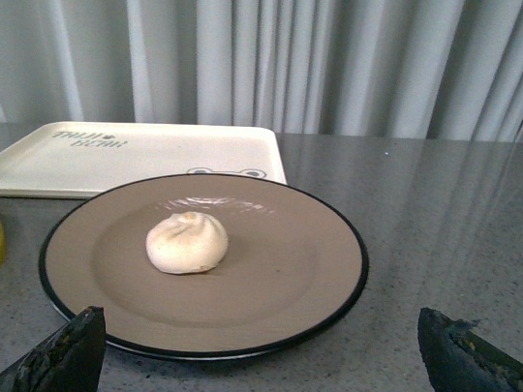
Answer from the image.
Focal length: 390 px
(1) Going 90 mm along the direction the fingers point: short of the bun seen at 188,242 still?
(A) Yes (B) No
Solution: A
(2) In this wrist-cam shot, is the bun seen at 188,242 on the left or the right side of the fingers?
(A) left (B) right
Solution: A
